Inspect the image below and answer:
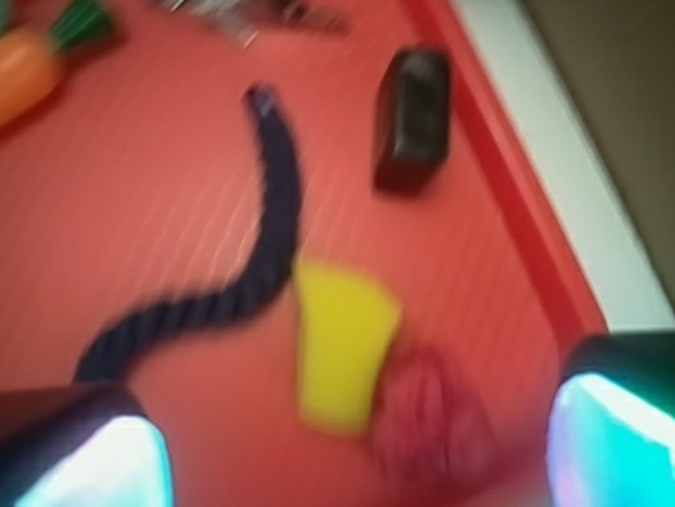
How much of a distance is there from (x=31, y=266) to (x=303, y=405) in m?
0.132

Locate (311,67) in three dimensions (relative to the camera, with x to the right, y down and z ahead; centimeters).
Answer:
(-1.3, -8.9, 25.2)

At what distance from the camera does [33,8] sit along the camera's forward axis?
0.251 metres

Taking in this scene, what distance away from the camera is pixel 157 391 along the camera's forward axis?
0.226 metres

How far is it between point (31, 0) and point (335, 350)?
0.726 ft

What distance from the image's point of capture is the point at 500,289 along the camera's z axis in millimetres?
241

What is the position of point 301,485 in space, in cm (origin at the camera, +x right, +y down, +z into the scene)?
(-1.5, 9.6, 22.4)

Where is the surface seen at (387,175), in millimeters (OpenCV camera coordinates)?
(22, -34, 234)

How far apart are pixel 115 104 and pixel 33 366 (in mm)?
120

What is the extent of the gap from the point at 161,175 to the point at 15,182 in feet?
0.213

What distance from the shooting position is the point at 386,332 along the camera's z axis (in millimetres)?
217

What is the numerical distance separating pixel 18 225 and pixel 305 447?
15.7cm

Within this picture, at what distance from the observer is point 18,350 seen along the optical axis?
22.8 cm

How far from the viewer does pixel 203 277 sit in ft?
0.773

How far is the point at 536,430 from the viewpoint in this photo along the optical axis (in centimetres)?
22.8

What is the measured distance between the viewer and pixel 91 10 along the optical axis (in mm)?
236

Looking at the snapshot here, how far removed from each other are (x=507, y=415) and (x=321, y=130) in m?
0.153

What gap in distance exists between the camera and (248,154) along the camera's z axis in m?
0.244
